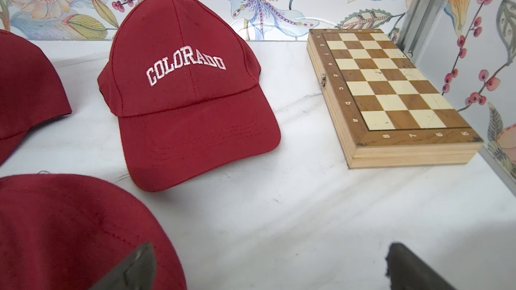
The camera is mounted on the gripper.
axial distance tip to the dark red cap at column 36, row 234:
1.2 cm.
gripper lateral delta to the dark red cap at column 36, row 234:
Left by 10.8 cm.
